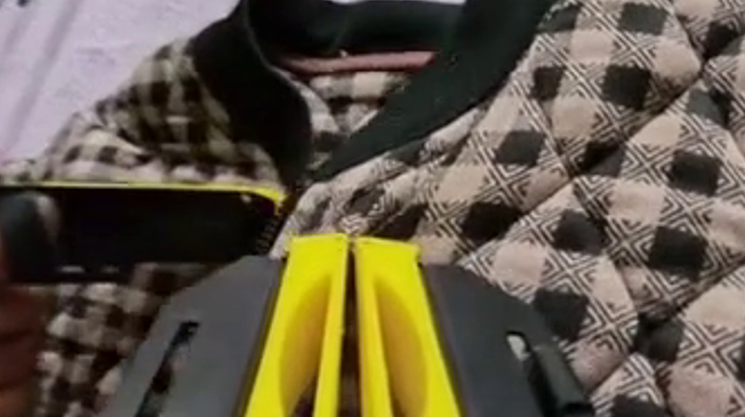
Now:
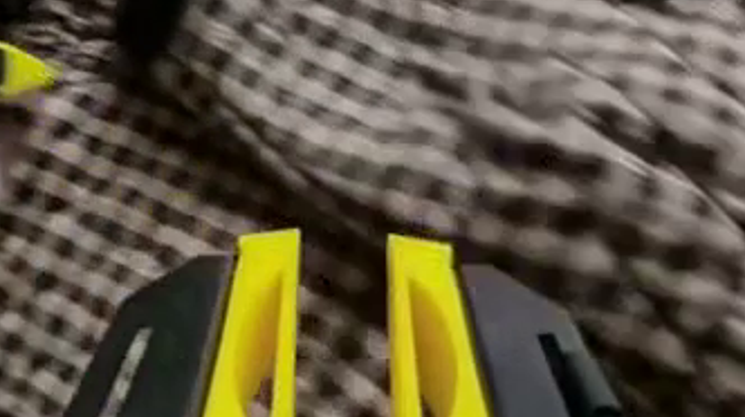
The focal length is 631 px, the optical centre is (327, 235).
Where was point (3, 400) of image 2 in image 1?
out of view
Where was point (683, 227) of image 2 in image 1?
out of view
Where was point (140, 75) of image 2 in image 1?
out of view
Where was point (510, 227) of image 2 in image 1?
out of view
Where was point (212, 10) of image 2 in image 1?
out of view
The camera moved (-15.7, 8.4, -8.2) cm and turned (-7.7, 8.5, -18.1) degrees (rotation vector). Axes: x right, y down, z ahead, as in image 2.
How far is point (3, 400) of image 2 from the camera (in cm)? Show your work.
In image 1: out of view, so can't triangulate
Depth by eye ≈ 33.8 cm
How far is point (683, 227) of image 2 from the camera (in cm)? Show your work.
In image 1: out of view, so can't triangulate
Depth by eye ≈ 23.5 cm
